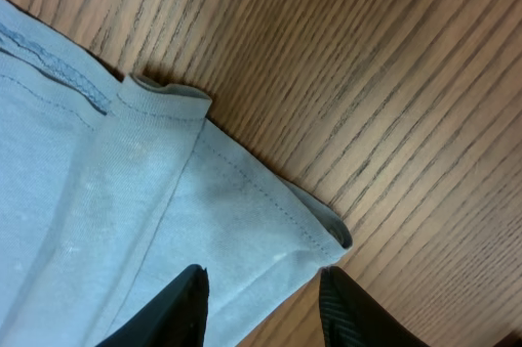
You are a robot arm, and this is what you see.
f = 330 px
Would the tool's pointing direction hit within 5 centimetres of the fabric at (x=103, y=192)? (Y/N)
N.

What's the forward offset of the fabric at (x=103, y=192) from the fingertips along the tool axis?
Around 5.9 centimetres.

